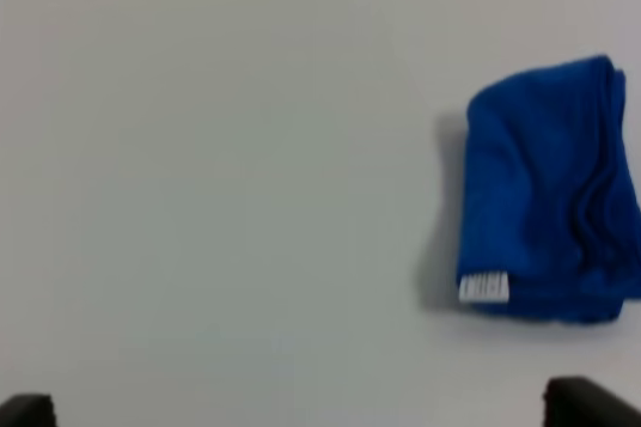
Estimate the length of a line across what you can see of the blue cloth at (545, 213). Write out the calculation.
True span ≈ 14.4 cm
Endpoints: (523, 72), (563, 320)
Span in pixels = √((563 - 523)² + (320 - 72)²) = 251 px
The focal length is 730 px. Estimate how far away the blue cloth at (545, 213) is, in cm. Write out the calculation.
Distance = focal length × true span / span in pixels = 730 × 14.4 / 251 = 41.9 cm
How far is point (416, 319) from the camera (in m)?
0.406
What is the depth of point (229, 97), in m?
0.522
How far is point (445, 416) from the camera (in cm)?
37.4
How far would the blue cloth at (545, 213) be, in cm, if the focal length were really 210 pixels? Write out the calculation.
Distance = focal length × true span / span in pixels = 210 × 14.4 / 251 = 12.0 cm
